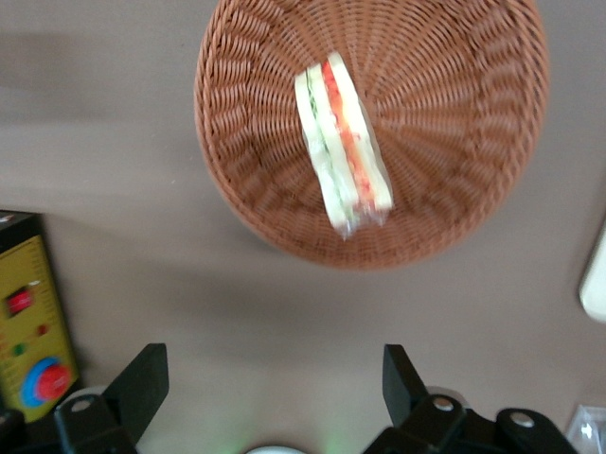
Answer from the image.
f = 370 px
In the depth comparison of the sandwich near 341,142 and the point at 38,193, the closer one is the sandwich near 341,142.
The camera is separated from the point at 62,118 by 38.9 centimeters.
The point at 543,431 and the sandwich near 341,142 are 23.3 centimeters apart.
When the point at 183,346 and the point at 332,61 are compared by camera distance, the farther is the point at 183,346.
